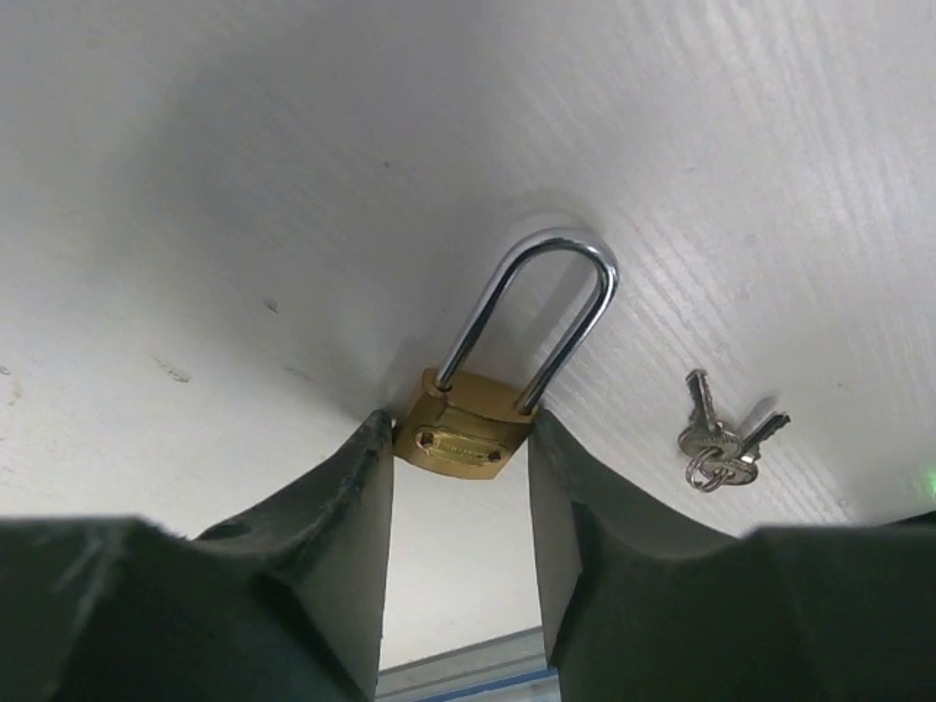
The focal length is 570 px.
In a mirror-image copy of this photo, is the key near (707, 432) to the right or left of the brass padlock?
left

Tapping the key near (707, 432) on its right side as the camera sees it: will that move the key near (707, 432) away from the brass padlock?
no

